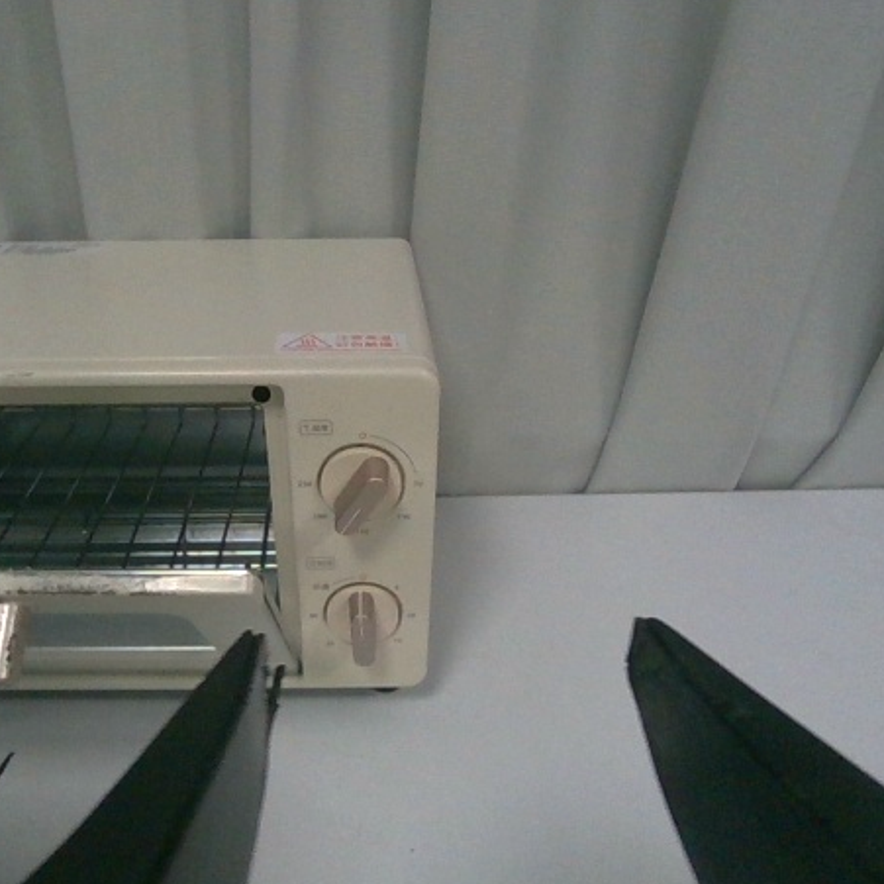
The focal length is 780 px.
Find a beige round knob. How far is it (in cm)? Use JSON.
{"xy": [361, 477], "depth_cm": 32.4}
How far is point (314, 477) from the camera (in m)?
0.33
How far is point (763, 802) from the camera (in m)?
0.07
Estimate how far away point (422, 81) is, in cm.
44.6
